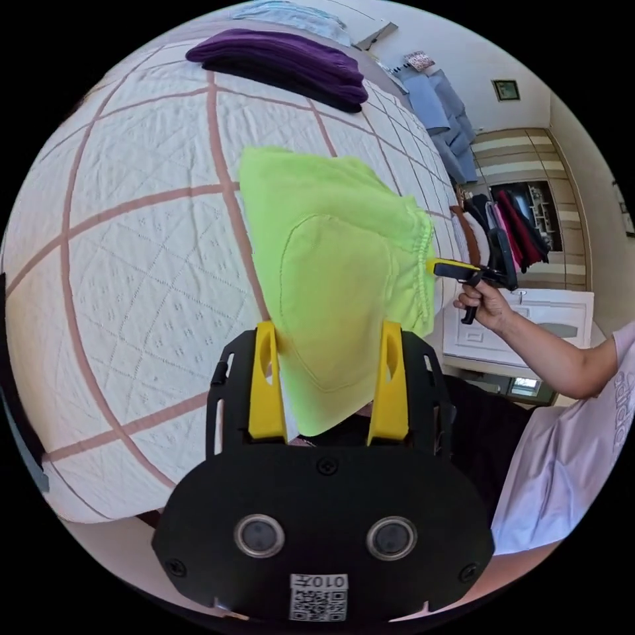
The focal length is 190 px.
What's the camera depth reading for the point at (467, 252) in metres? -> 0.663 meters
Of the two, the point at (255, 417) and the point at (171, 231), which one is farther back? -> the point at (171, 231)
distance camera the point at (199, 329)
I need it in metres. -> 0.151 meters
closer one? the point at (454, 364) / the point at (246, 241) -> the point at (246, 241)
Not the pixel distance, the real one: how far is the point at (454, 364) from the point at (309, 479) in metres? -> 3.016 meters
